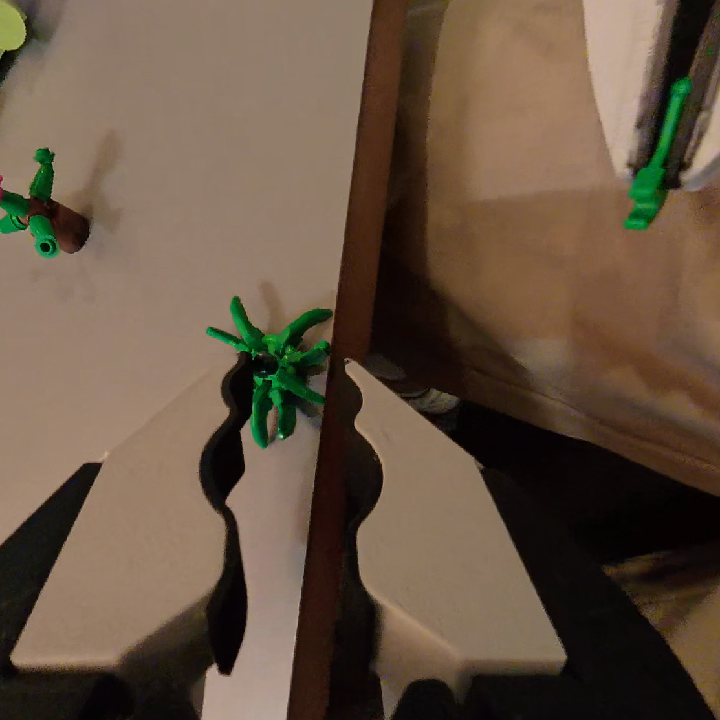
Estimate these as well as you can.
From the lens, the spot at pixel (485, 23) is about 222mm away.
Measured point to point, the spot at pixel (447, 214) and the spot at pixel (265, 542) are 149mm apart.
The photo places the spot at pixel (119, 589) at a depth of 65mm.
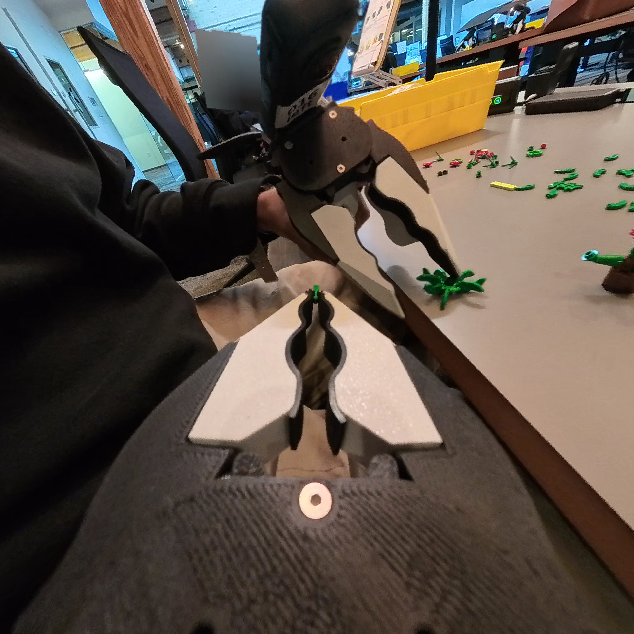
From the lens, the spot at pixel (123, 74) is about 866mm away.
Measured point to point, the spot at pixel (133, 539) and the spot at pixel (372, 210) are 385mm apart.
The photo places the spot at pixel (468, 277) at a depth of 212mm.
